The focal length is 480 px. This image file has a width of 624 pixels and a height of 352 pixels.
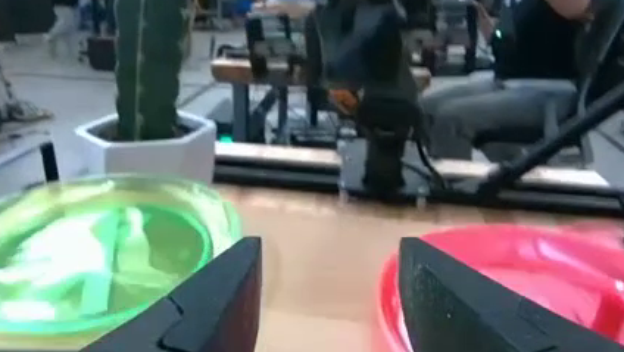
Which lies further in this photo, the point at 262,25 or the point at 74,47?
the point at 74,47

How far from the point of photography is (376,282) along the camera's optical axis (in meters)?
0.26

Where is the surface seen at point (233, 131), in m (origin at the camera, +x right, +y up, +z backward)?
(-0.336, 0.188, -2.019)

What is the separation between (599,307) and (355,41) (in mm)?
242

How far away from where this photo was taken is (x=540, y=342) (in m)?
0.06

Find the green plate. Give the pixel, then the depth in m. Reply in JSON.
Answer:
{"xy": [78, 254], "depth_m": 0.271}

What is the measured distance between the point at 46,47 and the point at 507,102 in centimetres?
522.2

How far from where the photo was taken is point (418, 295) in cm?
9.1

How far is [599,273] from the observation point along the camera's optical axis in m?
0.25

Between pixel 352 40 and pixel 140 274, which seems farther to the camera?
pixel 352 40

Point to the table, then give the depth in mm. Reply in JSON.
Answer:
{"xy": [320, 258], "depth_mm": 285}

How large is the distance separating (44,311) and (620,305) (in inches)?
10.91

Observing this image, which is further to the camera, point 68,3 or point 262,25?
point 68,3

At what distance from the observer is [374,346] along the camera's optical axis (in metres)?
0.21

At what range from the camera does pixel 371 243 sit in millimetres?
301

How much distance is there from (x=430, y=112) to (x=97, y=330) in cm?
189.1

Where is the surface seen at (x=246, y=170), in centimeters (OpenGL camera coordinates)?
(-10.4, 0.9, -74.8)

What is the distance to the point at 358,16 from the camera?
0.39 m

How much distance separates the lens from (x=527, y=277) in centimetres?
26.4
